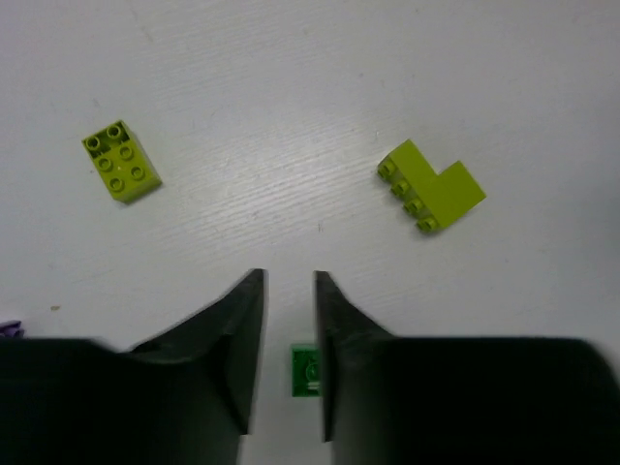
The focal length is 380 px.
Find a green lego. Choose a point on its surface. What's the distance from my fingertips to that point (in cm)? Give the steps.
Where the fingertips would meet: pixel (288, 279), depth ≈ 14.9 cm
Green lego: pixel (128, 173), depth ≈ 26.0 cm
Forward = object depth - fingertip depth = 26.0 - 14.9 = 11.1 cm
Right of the fingertips ≈ -11.4 cm
Down from the fingertips ≈ -5.9 cm
Total distance = √(forward² + right² + down²) = √(11.1² + (-11.4)² + (-5.9)²) = 17.0 cm
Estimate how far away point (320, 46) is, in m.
0.29
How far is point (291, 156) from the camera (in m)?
0.28
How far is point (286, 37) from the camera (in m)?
0.29
